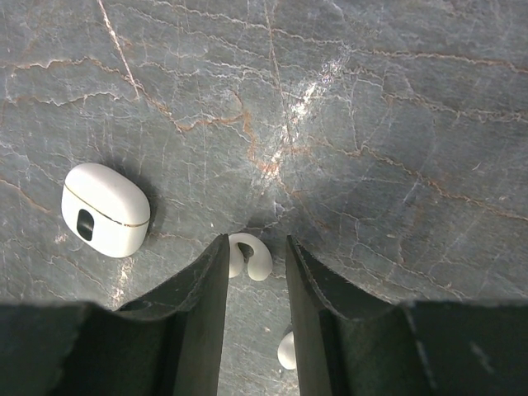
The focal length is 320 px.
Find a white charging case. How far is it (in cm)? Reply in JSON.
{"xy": [105, 208], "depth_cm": 16.4}
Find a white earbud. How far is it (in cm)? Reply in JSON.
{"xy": [259, 263], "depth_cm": 15.3}
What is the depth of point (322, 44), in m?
0.126
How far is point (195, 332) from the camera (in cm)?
7.1
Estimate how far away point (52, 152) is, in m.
0.204
